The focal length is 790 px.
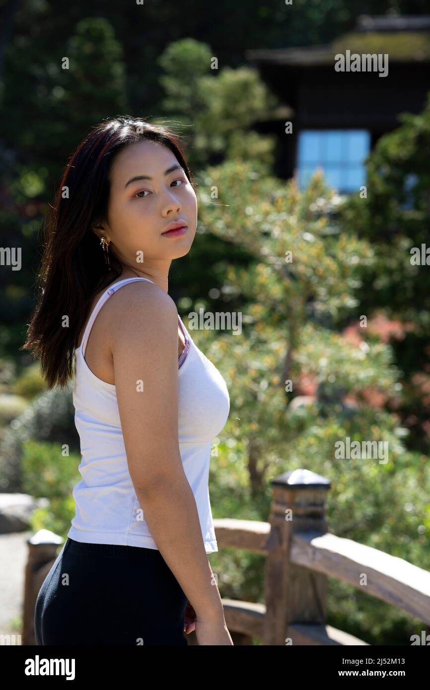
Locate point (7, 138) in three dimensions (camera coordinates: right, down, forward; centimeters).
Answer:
(-530, -529, 2030)

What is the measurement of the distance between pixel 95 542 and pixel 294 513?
4.66 ft

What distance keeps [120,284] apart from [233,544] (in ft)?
6.19

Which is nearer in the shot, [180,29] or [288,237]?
[288,237]

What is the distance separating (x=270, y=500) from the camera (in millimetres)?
4645

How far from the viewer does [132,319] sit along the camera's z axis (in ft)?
4.73

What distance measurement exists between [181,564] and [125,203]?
2.35 ft

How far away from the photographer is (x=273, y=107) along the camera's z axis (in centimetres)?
2017

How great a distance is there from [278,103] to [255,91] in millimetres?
3224

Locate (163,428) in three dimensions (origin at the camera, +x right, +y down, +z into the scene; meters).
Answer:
(-0.09, 0.15, 1.41)

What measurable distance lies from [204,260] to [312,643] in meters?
13.2

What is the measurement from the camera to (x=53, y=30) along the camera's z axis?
79.0 ft

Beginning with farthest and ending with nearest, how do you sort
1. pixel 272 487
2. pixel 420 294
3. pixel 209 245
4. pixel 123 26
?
pixel 123 26
pixel 209 245
pixel 420 294
pixel 272 487

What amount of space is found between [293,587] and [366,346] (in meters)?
2.41

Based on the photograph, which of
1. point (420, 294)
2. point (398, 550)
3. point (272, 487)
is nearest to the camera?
point (272, 487)

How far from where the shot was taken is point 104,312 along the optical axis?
4.93ft

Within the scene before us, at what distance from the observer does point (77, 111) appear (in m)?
17.5

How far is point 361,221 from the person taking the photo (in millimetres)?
8109

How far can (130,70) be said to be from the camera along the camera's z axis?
24562 mm

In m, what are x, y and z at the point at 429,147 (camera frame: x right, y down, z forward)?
(2.14, -1.97, 7.92)

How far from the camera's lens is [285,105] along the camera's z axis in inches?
780

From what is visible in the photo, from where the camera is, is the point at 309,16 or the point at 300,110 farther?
the point at 309,16

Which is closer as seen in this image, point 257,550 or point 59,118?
point 257,550
